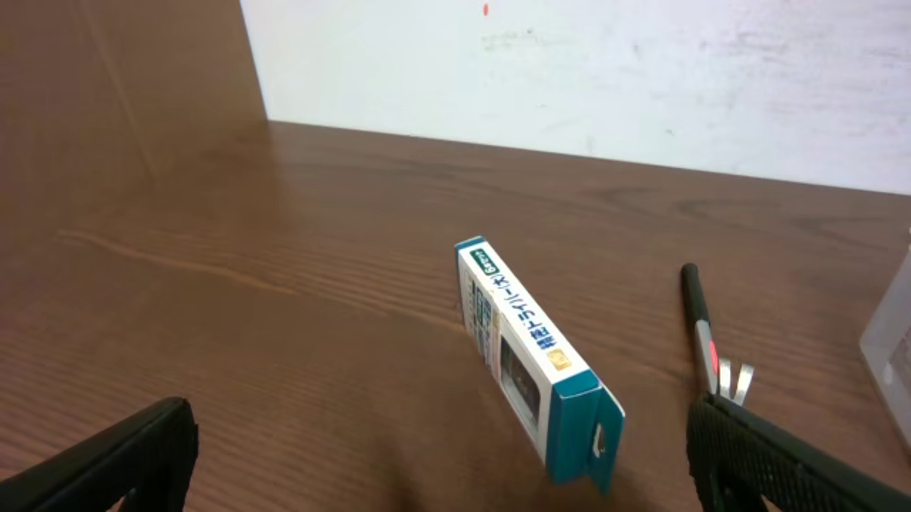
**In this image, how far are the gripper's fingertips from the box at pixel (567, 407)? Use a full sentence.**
Distance from the claw tips to the box at pixel (567, 407) is estimated at 12.7 centimetres.

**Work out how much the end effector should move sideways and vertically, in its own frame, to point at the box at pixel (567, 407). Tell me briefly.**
You'd move 5.0 centimetres to the right and 8.0 centimetres down.

